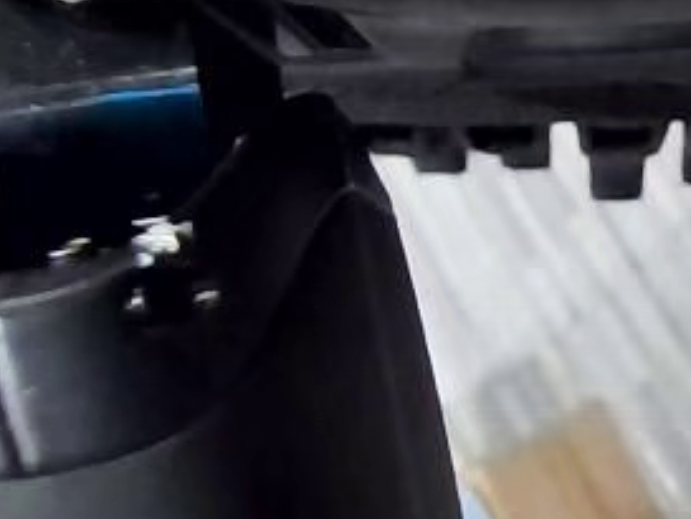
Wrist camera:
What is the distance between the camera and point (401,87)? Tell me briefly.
0.076 m.
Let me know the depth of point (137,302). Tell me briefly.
Approximately 0.051 m.
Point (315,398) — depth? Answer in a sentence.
Point (315,398) sits about 0.062 m away.
